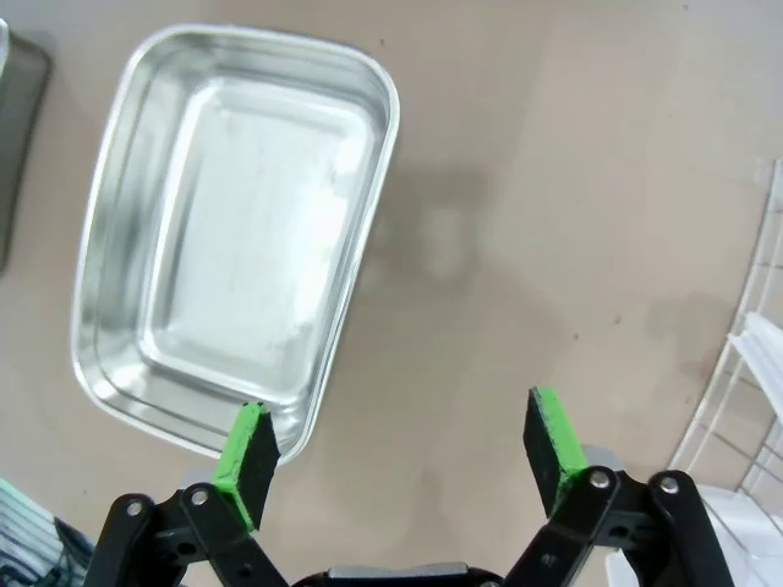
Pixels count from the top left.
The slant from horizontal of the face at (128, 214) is 80 degrees.
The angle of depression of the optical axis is 81 degrees.
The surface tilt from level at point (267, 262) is 0 degrees.
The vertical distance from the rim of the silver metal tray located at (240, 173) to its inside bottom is 54 millimetres.
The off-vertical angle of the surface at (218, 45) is 6 degrees.
